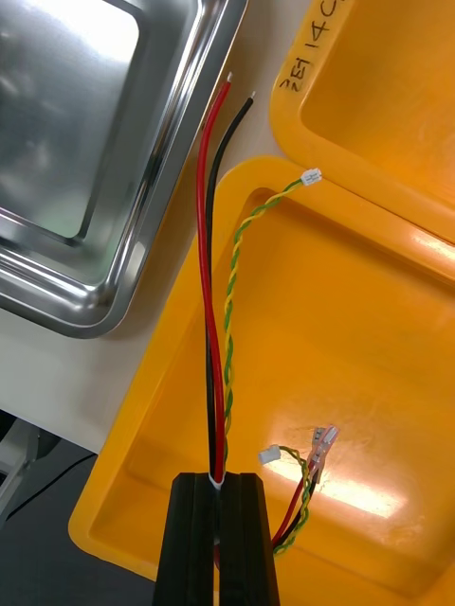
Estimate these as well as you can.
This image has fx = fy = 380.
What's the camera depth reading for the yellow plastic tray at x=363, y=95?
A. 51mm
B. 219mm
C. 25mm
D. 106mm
B
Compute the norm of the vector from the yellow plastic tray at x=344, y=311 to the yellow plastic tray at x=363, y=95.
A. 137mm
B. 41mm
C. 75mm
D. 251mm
A
